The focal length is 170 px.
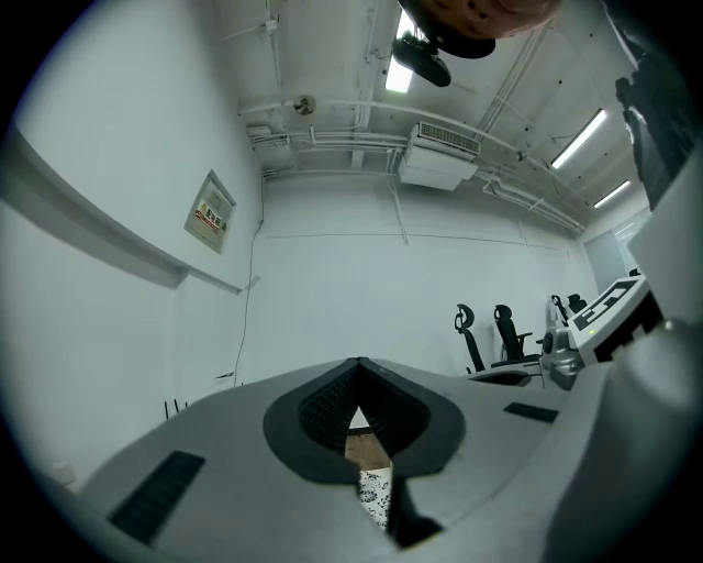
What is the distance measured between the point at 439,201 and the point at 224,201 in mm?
2397

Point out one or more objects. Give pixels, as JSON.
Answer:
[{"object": "cushion", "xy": [376, 493]}]

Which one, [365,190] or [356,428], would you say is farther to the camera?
[365,190]

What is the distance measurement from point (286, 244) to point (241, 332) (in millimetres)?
960

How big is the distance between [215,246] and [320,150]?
1435 millimetres

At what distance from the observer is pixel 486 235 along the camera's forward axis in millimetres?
1887

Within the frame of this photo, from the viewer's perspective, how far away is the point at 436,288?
162.1 cm

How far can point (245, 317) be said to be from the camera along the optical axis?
138.8 centimetres

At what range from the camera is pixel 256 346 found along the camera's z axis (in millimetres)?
1330

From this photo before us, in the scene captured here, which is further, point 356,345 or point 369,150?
point 369,150

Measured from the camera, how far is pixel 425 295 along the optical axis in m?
1.59

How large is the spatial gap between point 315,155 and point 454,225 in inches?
75.70

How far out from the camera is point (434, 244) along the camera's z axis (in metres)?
1.76

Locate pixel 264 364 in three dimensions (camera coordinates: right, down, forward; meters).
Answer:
(-0.798, 0.759, 1.295)

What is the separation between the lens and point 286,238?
163.7 cm

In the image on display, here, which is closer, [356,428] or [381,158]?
[356,428]

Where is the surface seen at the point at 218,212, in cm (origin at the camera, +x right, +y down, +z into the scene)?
(-102.6, -51.4, 100.6)

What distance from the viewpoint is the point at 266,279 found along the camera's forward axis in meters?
1.50
